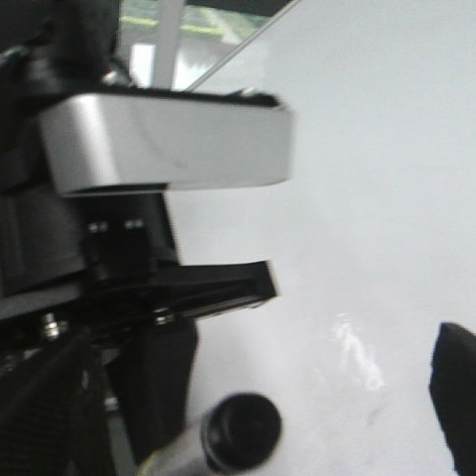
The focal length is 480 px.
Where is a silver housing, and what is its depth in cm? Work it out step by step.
Pixel: (169, 139)
Endpoints: (43, 141), (292, 131)
Size in pixels = sqrt((292 - 43)^2 + (141 - 131)^2) = 249 px
True size: about 6.9 cm
Distance from the camera = focal length * true size / size in pixels = 480 * 6.9 / 249 = 13.3 cm
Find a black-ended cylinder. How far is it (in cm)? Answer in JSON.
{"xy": [239, 431], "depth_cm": 11.2}
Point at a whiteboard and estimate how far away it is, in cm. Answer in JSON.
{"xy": [425, 149], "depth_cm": 43.7}
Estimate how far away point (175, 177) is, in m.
0.125
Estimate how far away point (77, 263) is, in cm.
15.3
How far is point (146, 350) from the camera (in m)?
0.165
